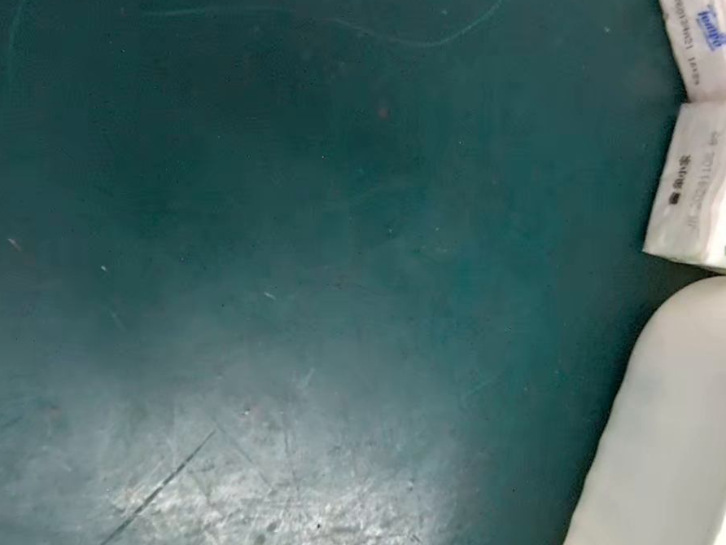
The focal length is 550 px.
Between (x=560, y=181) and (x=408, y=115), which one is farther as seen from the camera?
(x=560, y=181)

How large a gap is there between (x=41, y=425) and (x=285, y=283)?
2.78 inches

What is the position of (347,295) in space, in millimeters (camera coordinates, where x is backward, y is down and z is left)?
(-165, 7, 4)

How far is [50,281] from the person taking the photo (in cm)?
14.0

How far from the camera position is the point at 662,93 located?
0.194 metres

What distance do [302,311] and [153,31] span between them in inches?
3.03

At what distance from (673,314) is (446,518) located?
4.10 inches

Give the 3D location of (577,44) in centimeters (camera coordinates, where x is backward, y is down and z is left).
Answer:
(-17.9, -7.0, -7.1)

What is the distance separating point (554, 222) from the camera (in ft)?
0.610

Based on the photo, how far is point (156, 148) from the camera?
0.143m

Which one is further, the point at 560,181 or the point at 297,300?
the point at 560,181

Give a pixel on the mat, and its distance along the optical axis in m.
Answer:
[41, 161], 0.136 m

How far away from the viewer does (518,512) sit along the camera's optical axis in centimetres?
20.0

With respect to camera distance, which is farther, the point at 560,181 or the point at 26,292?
the point at 560,181

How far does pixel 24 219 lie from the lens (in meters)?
0.136

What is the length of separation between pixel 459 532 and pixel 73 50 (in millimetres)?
180

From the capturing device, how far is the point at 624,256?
19.8 centimetres

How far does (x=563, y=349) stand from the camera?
0.195 meters
